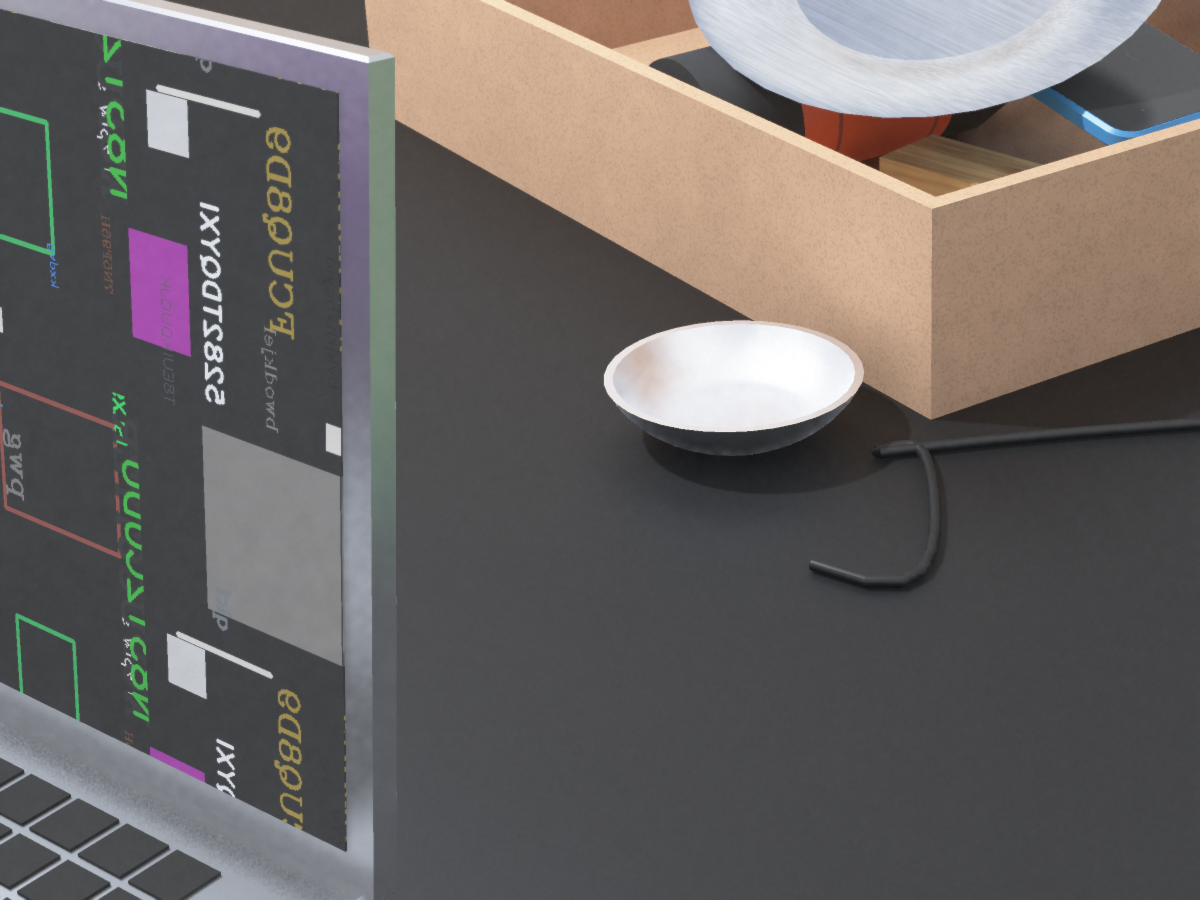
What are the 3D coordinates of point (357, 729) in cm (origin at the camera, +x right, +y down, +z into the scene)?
(-5.7, 6.6, 61.6)

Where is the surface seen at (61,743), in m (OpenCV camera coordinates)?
(-0.143, 0.078, 0.696)

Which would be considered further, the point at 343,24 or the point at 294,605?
the point at 343,24

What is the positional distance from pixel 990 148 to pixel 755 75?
12.7cm

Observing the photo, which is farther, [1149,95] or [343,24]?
[343,24]

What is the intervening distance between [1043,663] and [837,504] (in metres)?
0.11

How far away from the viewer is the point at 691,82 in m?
1.01

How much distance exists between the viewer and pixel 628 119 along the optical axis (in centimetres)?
98.3

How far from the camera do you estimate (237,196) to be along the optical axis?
0.59 meters

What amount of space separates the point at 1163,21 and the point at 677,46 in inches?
8.80

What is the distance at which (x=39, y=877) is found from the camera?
64.0 cm

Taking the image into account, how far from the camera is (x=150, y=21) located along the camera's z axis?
596mm

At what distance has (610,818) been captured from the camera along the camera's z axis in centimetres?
67.3

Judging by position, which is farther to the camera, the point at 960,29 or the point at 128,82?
the point at 960,29

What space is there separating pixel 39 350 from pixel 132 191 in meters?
0.06

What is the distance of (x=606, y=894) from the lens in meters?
0.64

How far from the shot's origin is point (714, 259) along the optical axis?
958 mm
